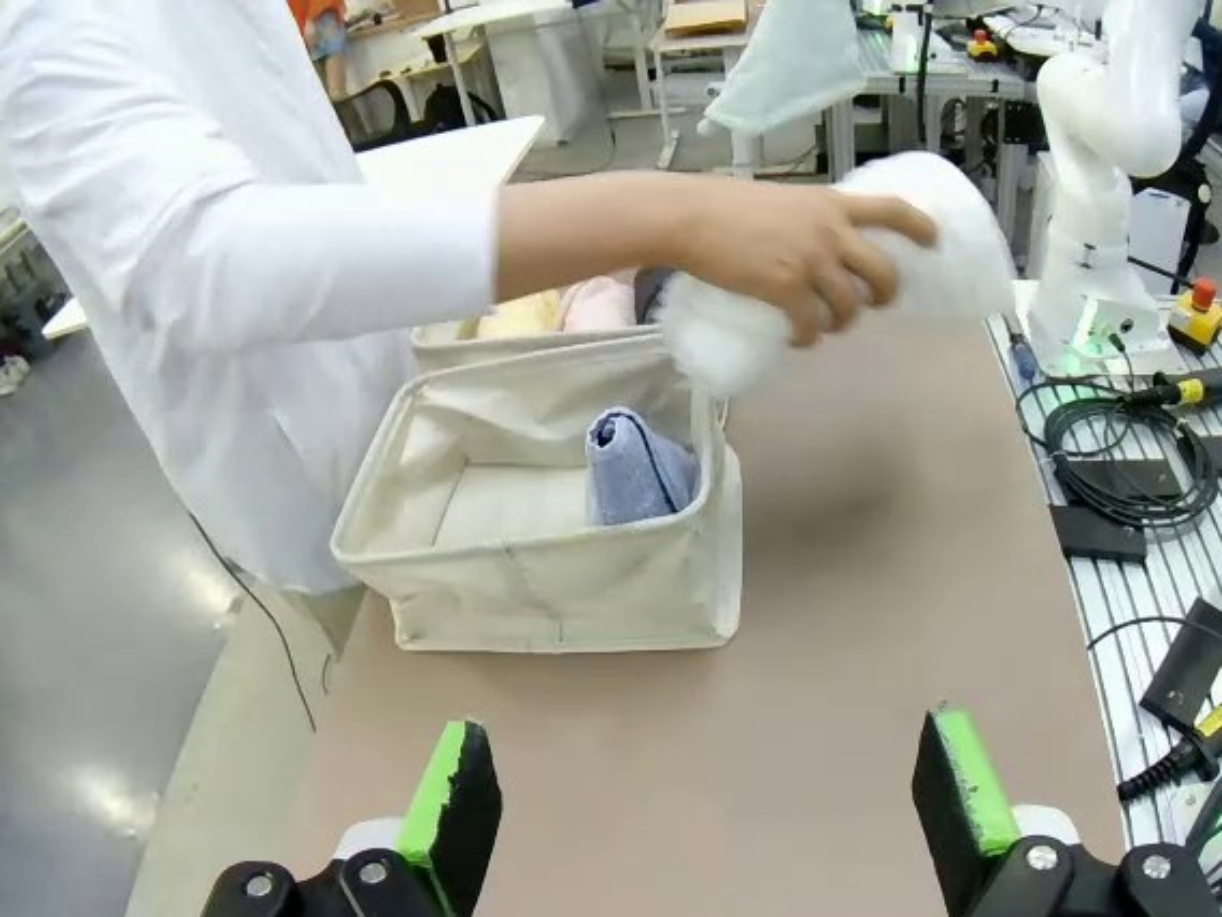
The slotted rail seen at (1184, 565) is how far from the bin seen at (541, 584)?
67.7 cm
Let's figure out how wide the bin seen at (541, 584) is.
31.3 cm
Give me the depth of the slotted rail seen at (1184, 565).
73.2 cm
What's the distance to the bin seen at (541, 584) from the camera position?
52.5 cm
